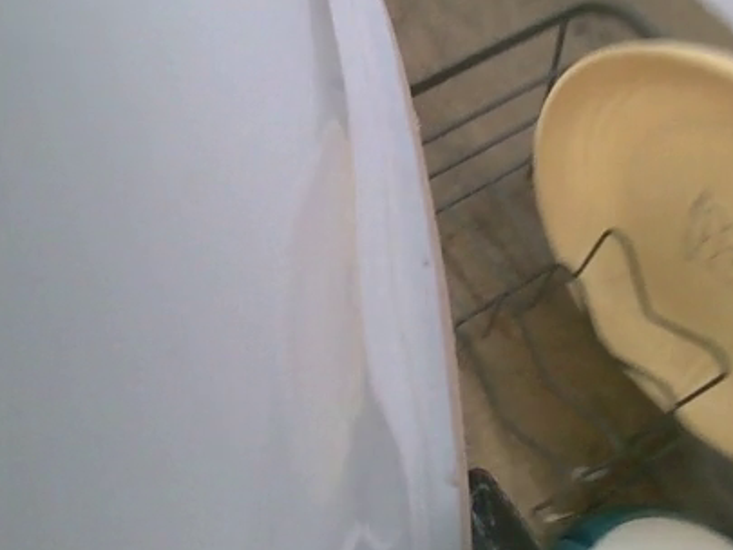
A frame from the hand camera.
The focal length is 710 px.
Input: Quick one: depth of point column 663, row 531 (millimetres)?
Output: I'd say 277mm.
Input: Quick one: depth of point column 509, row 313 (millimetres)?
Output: I'd say 394mm.
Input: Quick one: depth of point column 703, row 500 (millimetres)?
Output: I'd say 352mm.
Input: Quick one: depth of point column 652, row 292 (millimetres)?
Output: I'd say 330mm.
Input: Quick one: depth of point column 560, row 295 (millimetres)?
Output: I'd say 399mm.
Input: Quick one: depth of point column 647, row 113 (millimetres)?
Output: I'd say 293mm.
